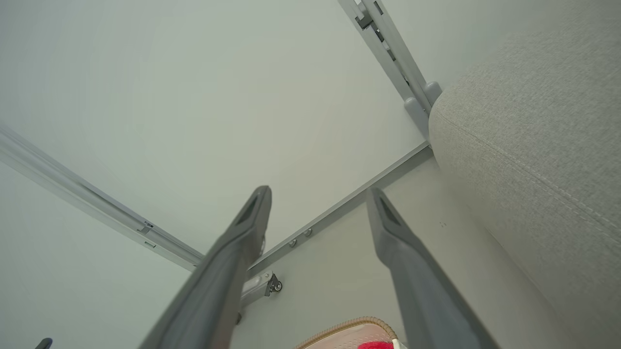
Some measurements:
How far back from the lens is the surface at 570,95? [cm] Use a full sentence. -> Seen from the camera, the surface at 570,95 lies at a depth of 21.1 centimetres.
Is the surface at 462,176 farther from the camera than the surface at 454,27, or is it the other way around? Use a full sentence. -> Out of the surface at 462,176 and the surface at 454,27, the one further from the camera is the surface at 454,27.
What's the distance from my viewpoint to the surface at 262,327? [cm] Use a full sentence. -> The range from the camera to the surface at 262,327 is 78.6 centimetres.
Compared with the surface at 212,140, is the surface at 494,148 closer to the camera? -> Yes.
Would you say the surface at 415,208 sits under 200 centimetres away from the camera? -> Yes.
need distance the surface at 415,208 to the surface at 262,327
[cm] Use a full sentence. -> A string stretched from the surface at 415,208 to the surface at 262,327 would measure 62.9 centimetres.
